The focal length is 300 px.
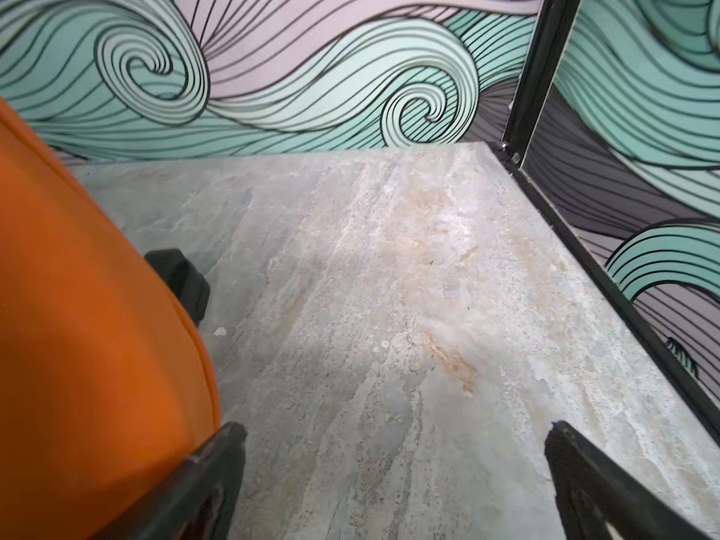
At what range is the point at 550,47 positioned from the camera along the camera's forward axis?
1.208 feet

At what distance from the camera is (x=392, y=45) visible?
1.267ft

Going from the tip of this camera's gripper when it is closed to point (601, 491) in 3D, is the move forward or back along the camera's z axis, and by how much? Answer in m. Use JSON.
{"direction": "back", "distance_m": 0.029}

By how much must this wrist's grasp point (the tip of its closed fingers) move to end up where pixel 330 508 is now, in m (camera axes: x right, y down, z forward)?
(-0.025, 0.069, 0.070)

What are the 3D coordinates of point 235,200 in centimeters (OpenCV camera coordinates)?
(-13.8, -7.3, 35.6)

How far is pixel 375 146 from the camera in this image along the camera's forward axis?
47.3 centimetres

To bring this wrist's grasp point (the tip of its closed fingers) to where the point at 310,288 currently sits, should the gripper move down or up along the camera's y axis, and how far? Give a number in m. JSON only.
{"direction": "up", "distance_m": 0.035}

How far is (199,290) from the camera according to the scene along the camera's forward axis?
0.25 metres

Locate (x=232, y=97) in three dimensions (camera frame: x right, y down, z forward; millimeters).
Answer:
(-166, -213, 416)

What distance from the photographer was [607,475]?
0.216ft

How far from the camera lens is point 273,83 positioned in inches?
16.02

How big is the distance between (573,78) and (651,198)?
0.18 metres

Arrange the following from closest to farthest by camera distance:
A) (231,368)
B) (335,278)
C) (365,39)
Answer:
(231,368) → (335,278) → (365,39)

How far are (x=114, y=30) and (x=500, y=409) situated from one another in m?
0.53

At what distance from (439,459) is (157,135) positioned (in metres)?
0.50

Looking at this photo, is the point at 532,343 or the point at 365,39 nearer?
the point at 532,343

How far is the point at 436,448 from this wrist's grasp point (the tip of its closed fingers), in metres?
0.11

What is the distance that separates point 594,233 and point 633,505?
0.36m

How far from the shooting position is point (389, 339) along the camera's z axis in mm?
229

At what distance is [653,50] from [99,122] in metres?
0.63

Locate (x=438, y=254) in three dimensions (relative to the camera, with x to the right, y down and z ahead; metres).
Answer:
(0.078, -0.014, 0.288)

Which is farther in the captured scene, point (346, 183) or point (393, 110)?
point (393, 110)

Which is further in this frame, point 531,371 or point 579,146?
point 579,146

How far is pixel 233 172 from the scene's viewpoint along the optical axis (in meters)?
0.39

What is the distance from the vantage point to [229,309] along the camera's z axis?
0.828ft

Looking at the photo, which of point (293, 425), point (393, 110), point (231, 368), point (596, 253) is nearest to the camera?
point (293, 425)

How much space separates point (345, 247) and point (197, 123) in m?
0.29
